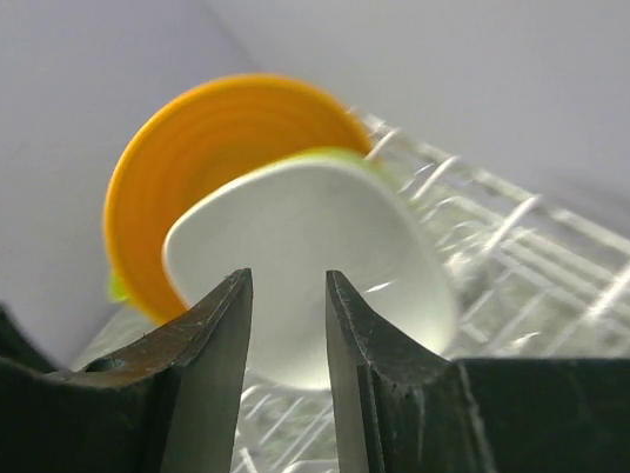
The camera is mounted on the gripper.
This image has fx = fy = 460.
Not the pixel distance, the real one: how far is point 427,361 from point 434,360?

0.2cm

Checking: how far is point 328,84 from point 194,147?

37.6cm

Where along the depth axis is point 328,84, counting from the camera?

53.7cm

Is the gap between the camera and point 321,247 smaller than 26cm?

Yep

Could you estimate how far point 38,107 is from the camera?

60.8cm

Identify the one closer to the camera: point 434,360 or point 194,147.

Point 434,360

